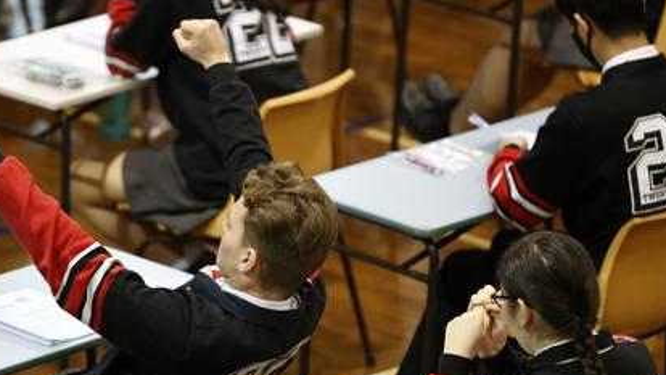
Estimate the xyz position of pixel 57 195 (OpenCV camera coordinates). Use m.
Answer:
(-0.86, 0.03, 12.31)

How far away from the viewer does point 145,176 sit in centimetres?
1046

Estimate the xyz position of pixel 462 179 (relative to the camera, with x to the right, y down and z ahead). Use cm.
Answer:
(31, -2, 938)

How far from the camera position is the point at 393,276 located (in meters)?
11.6

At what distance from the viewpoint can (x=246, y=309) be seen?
22.5 ft

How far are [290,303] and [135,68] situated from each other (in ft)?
11.1

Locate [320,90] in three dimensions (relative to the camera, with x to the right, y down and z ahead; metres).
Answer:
(-0.03, -0.24, 9.86)

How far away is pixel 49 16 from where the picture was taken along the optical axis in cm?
1515

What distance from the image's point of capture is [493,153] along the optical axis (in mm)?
9762

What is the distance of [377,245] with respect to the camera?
1192cm

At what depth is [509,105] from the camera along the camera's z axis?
40.2 feet

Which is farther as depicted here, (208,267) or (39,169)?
(39,169)

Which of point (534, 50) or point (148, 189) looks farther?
point (534, 50)

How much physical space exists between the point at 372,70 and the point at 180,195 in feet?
14.7

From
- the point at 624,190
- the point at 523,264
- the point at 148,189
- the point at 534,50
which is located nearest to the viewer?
the point at 523,264

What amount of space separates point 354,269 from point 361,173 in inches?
89.5

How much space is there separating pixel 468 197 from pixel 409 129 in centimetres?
395

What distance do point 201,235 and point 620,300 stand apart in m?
1.93

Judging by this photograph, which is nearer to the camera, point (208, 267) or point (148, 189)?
point (208, 267)

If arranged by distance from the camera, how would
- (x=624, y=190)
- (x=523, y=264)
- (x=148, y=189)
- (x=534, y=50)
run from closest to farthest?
1. (x=523, y=264)
2. (x=624, y=190)
3. (x=148, y=189)
4. (x=534, y=50)

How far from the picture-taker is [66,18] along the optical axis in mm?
14416

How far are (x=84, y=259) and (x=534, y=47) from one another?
5861 millimetres

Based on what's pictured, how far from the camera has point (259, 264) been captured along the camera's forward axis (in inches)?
268
